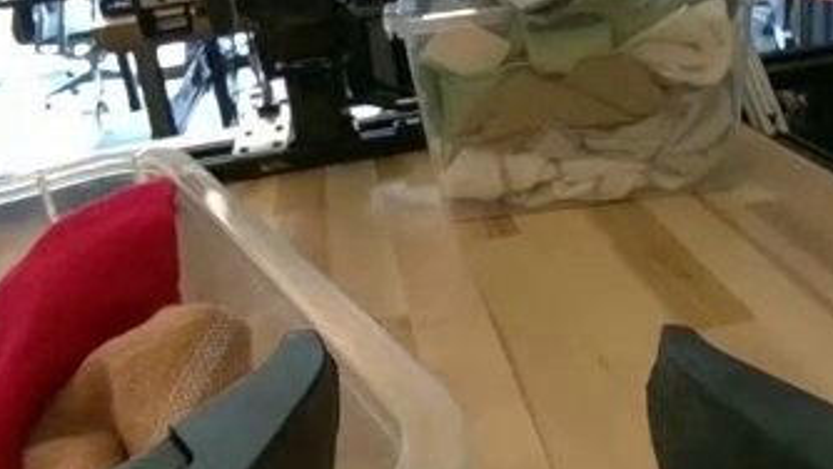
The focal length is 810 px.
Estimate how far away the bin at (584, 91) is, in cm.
64.3
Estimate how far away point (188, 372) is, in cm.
23.1
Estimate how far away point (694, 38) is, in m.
0.62
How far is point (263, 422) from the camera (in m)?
0.08
